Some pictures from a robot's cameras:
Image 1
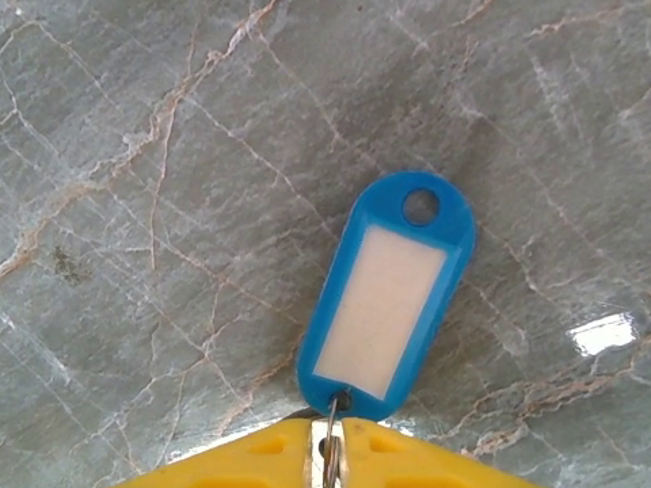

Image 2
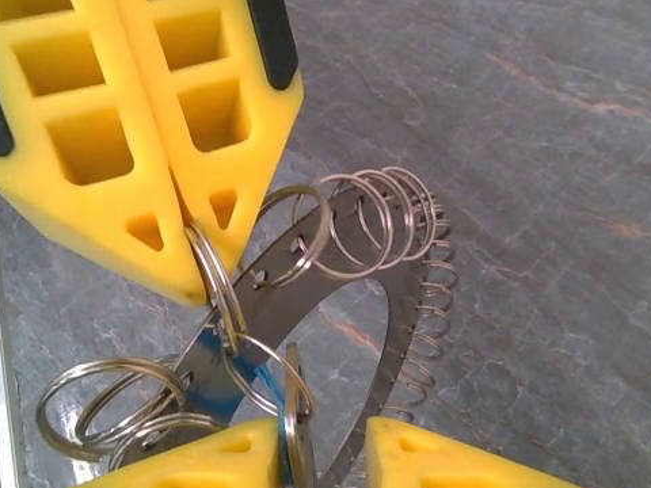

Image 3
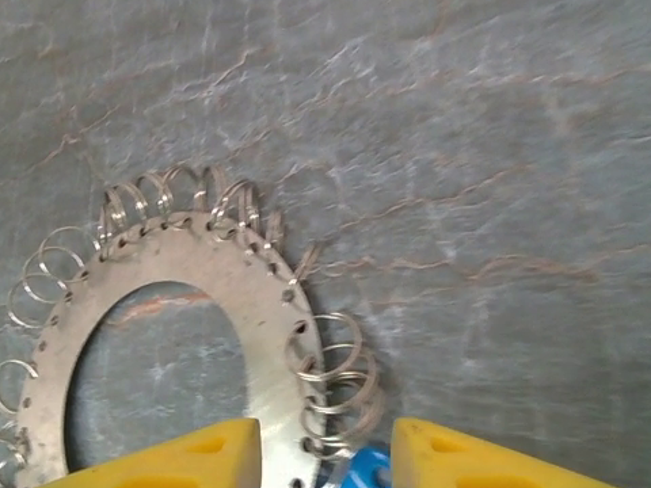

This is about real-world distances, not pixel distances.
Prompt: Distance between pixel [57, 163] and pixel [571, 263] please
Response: About 22.8 centimeters.

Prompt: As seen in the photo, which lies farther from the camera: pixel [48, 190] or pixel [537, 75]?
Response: Pixel [48, 190].

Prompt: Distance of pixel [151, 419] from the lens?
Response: About 18.7 centimeters.

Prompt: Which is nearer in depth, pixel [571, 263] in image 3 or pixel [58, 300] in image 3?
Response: Pixel [571, 263] in image 3.

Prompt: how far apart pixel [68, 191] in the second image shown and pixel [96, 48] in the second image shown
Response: About 2.1 centimeters.

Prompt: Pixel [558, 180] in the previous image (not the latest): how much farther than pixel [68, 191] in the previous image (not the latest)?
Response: About 26.9 centimeters.

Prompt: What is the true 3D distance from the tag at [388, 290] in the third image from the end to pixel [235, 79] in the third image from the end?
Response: About 4.5 centimeters.

